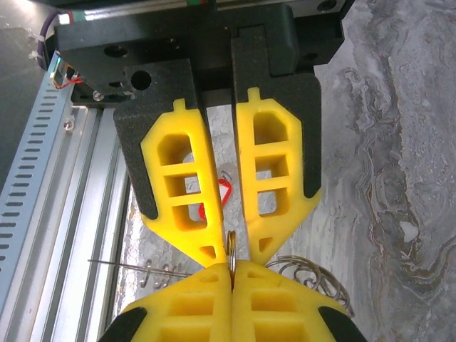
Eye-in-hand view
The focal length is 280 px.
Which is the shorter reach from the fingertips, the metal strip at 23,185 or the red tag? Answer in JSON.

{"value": "red tag"}

